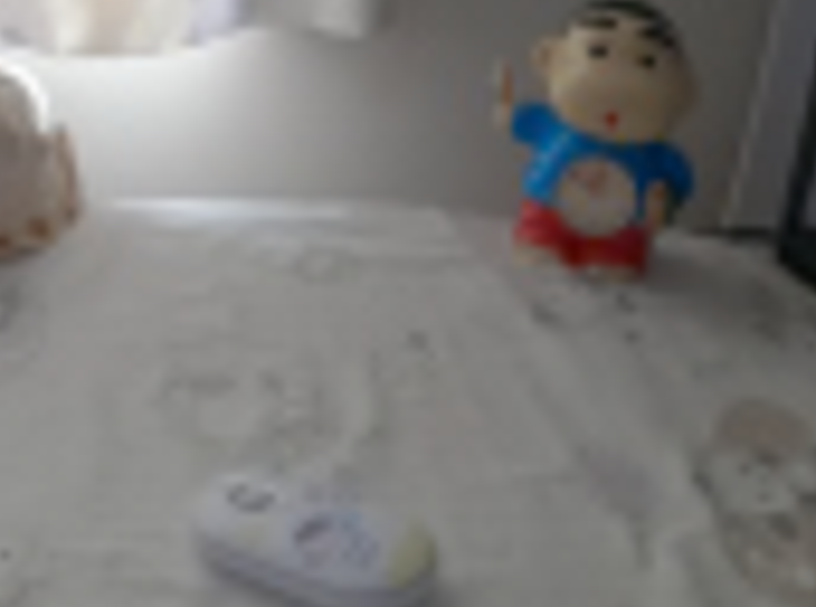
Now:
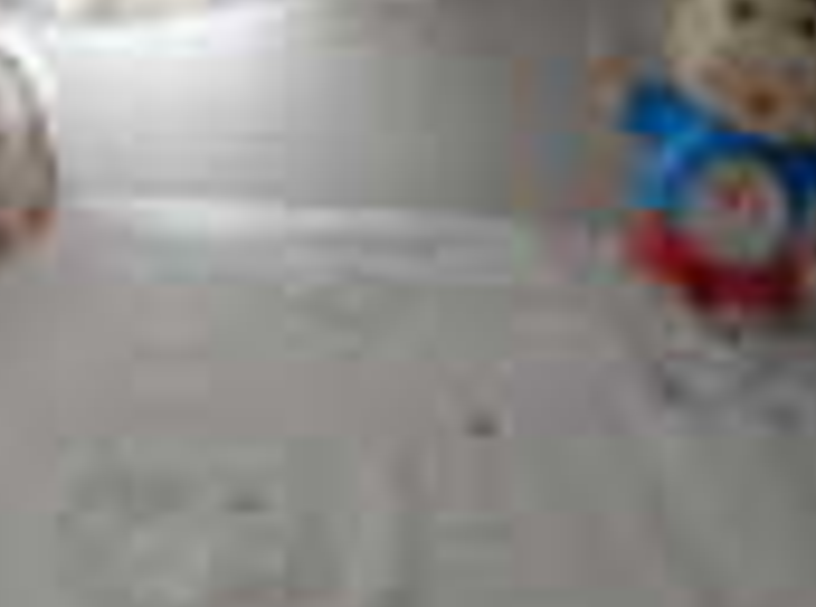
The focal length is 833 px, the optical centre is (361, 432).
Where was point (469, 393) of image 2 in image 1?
[409, 321]
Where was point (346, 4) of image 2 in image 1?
[292, 39]
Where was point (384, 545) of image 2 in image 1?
[365, 406]
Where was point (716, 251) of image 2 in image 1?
[583, 224]
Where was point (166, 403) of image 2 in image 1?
[206, 332]
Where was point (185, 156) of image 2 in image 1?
[157, 163]
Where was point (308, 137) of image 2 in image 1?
[260, 146]
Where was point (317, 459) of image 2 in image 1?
[315, 362]
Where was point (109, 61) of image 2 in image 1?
[94, 84]
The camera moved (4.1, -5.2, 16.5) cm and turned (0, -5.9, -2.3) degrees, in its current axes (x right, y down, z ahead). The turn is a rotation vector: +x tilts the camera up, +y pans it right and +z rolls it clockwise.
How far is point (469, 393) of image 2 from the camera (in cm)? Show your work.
In image 1: (409, 321)
Lens distortion: small
Corrected for the turn = (409, 321) rotated by (0, 5.9, 2.3) degrees = (500, 323)
Parallax in y = 323 - 393 = -70 px
Pixels from centre = 323 - 432 = -109 px
Depth = (focal length * move down - pixels from centre * move ahead) / parallax = (833 * (-5.2) - (-109) * 16.5) / (-70) = (-4331.6 - (-1798.5)) / (-70) = -2533.1 / (-70) = 36.2 cm
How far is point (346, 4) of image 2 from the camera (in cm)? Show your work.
In image 1: (292, 39)
Lens distortion: too large to triangulate
Depth by eye: about 66.3 cm
